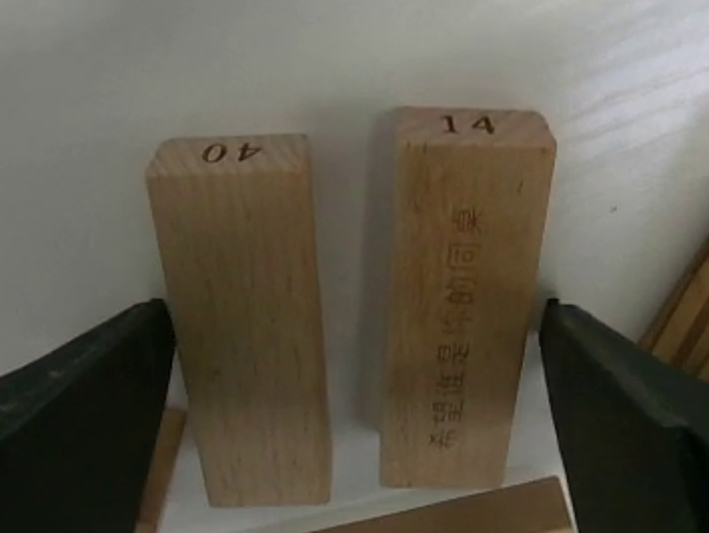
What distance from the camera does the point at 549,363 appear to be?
5.61 inches

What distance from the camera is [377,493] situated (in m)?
0.178

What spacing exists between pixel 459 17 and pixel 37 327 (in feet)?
0.326

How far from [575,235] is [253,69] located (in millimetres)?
65

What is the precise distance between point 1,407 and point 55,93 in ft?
0.186

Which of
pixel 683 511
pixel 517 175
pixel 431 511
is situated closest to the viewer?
pixel 683 511

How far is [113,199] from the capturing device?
0.459 feet

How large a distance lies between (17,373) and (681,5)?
11.2cm

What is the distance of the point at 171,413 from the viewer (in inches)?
6.45

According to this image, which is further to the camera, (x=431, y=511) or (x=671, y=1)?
(x=431, y=511)

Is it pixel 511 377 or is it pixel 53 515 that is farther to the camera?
pixel 511 377

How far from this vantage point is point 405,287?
13.3 cm

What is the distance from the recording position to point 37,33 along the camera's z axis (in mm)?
124

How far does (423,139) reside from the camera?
0.120 m

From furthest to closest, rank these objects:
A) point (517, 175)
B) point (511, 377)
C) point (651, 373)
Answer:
point (511, 377) > point (517, 175) > point (651, 373)

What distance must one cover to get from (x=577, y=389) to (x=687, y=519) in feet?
0.146

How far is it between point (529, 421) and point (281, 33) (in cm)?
9.5

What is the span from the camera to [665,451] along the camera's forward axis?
0.083 metres

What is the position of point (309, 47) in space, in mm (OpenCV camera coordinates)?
(-7, -35, 124)

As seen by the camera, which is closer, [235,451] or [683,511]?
[683,511]

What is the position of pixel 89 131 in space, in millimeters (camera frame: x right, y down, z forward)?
(-45, -23, 133)

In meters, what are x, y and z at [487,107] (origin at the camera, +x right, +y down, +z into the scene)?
(0.022, -0.027, 0.129)

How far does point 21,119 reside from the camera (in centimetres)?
13.2
